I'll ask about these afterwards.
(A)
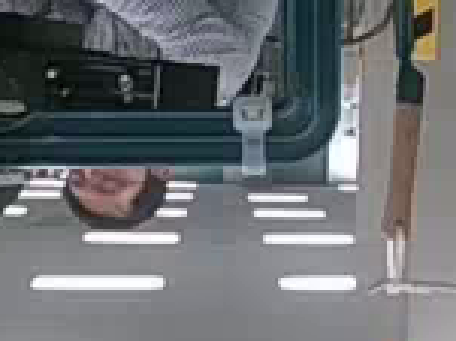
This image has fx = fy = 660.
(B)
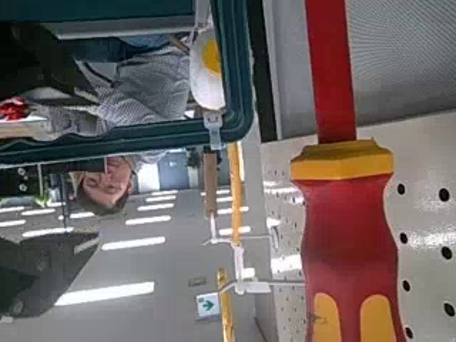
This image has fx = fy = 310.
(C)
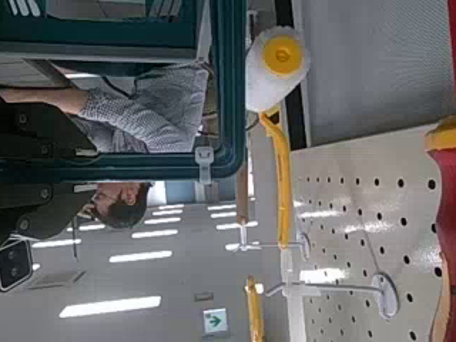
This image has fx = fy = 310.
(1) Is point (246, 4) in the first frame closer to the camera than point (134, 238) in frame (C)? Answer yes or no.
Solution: yes
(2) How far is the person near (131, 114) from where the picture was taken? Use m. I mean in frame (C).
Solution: 1.01
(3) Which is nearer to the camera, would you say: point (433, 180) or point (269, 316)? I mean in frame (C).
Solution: point (433, 180)
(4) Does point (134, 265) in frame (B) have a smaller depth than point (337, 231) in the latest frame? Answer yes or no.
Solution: no
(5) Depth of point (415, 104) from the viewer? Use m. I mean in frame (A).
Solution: 0.41
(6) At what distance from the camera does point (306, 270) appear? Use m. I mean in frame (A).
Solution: 3.63
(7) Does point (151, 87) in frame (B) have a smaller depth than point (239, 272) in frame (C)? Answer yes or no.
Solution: yes
